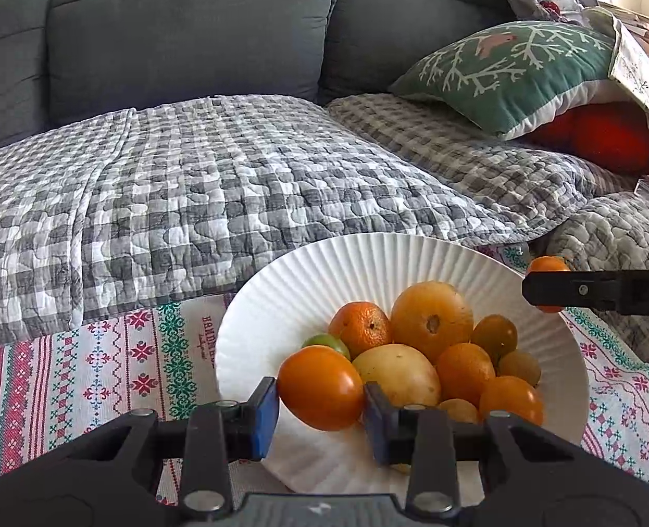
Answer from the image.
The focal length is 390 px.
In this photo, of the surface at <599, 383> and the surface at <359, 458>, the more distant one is the surface at <599, 383>.
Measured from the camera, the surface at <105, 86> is 59 centimetres away.
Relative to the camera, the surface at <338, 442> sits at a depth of 17 centimetres.
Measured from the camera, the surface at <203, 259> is 27 centimetres away.
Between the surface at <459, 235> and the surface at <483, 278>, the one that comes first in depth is the surface at <483, 278>.
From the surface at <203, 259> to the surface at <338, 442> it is 17 centimetres.
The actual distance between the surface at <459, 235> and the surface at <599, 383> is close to 16 centimetres.
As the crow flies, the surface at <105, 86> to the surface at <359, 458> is 73 centimetres.
